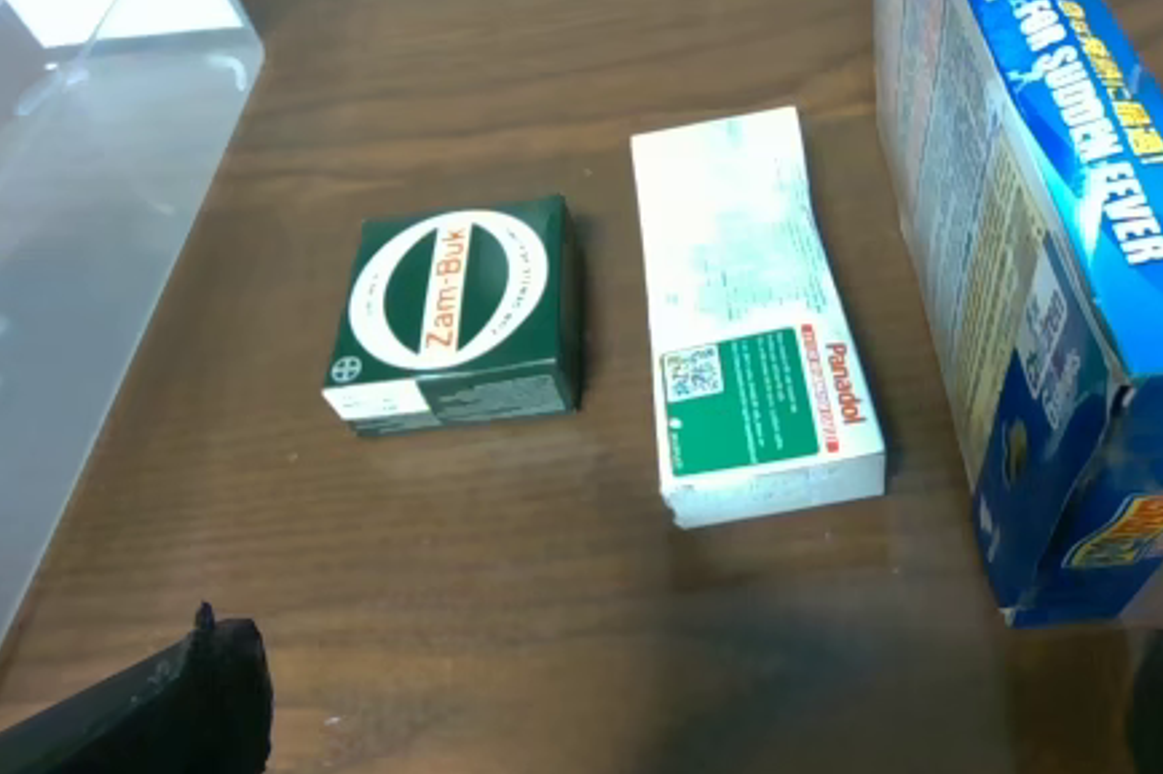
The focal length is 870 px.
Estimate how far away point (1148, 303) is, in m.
0.114
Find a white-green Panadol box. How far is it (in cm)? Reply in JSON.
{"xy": [767, 419], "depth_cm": 20.1}
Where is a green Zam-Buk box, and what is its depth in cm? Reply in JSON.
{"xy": [456, 338], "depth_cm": 22.7}
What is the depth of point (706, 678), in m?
0.194
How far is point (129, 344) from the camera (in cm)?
26.6
